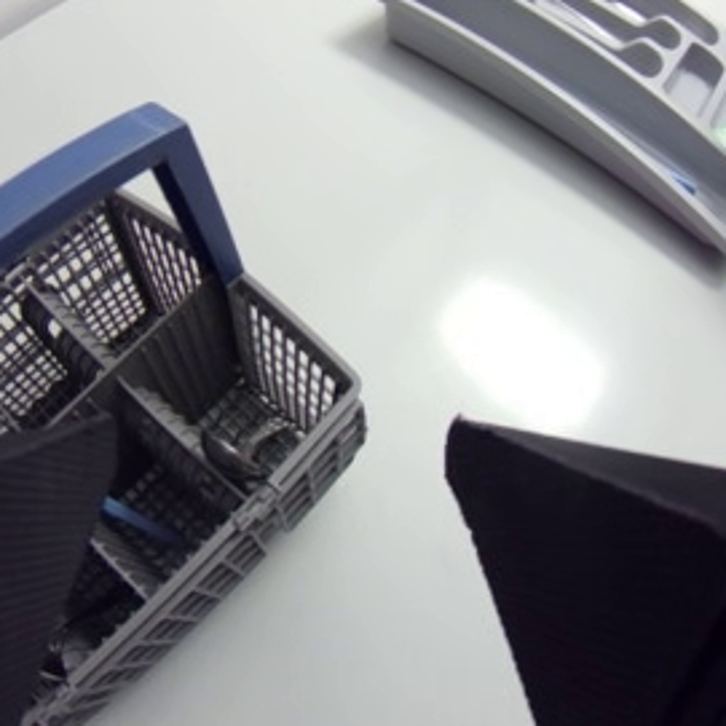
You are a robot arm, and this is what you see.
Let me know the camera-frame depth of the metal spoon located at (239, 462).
196 millimeters
